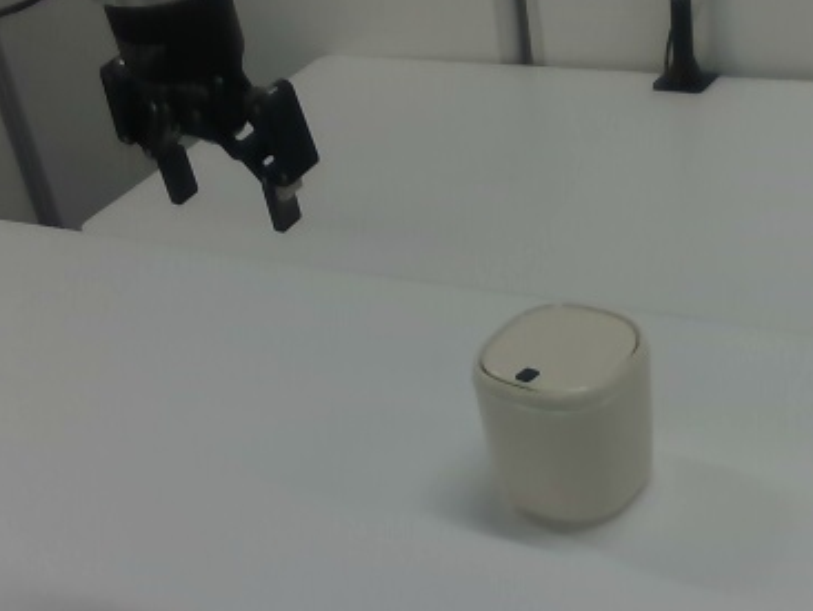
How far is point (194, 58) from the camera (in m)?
0.797
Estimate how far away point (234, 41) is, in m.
0.815
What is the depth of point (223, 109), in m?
0.830
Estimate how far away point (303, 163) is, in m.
0.841
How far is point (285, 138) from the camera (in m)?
0.823
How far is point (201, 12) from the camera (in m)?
0.786
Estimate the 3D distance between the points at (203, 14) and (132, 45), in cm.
4.7
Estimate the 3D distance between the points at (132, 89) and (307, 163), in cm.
13.2
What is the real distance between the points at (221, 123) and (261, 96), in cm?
4.3
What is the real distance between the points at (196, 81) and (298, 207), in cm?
10.9
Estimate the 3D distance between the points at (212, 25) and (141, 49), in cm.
4.4
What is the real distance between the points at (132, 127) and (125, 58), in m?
0.090
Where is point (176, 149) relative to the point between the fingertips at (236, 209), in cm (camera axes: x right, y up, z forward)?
-4.1, 4.1, 0.1
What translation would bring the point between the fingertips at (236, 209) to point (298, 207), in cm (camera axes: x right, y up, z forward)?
4.7, -0.2, -3.3
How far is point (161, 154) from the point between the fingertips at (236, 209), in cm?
6.1
